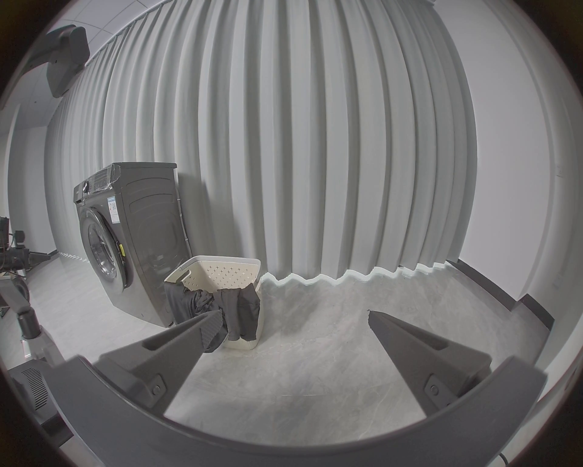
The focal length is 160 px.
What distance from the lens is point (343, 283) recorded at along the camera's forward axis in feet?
3.447

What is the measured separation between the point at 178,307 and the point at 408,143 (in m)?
1.459

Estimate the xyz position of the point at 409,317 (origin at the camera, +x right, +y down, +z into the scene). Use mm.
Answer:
(653, 467, 685)

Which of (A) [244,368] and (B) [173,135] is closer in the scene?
(A) [244,368]

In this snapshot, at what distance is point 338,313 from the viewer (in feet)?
2.619

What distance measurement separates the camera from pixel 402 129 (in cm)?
75.7

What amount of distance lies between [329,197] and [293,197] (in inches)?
8.71

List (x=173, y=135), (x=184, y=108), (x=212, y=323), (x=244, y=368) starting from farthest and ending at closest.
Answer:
(x=173, y=135) → (x=184, y=108) → (x=244, y=368) → (x=212, y=323)

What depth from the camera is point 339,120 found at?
2.495ft

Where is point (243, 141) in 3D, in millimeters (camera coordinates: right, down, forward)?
(-269, -514, 788)

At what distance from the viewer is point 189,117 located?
75.8 cm

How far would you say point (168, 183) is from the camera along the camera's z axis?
0.690m

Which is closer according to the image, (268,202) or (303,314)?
(303,314)

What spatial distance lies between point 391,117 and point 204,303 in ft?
4.474

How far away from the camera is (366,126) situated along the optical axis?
2.595 feet

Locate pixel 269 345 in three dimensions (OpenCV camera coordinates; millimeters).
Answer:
(-101, 507, 621)

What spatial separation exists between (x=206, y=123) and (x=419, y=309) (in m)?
1.675

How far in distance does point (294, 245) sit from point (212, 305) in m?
0.683

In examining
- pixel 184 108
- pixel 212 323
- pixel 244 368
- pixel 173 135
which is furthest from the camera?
pixel 173 135

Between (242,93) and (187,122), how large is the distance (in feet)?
1.304

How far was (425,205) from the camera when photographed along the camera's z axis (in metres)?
0.896

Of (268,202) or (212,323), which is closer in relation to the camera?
(212,323)

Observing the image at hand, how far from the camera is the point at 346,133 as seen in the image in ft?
2.510
